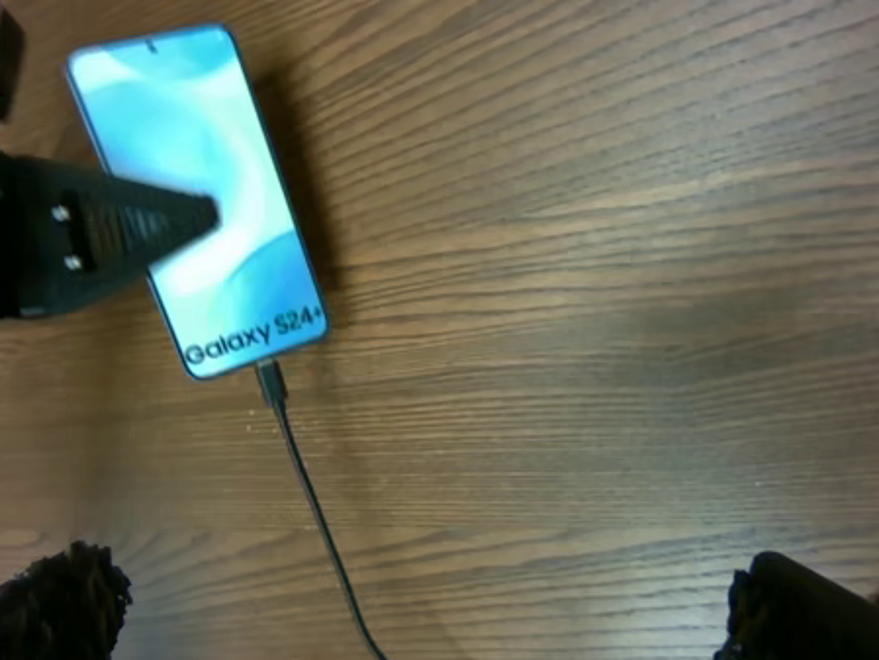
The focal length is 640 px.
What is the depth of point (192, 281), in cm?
30.1
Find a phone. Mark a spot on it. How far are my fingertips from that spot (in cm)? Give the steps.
Where the fingertips would meet: at (435, 583), depth ≈ 9.5 cm
Phone: at (161, 89), depth ≈ 28.5 cm
Forward = object depth − fingertip depth = 28.5 − 9.5 = 19.0 cm
Right of the fingertips ≈ -12.4 cm
Down from the fingertips ≈ -15.3 cm
Distance = √(forward² + right² + down²) = √(19.0² + (-12.4)² + (-15.3)²) = 27.4 cm
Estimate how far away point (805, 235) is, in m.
0.265
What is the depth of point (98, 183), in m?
0.270
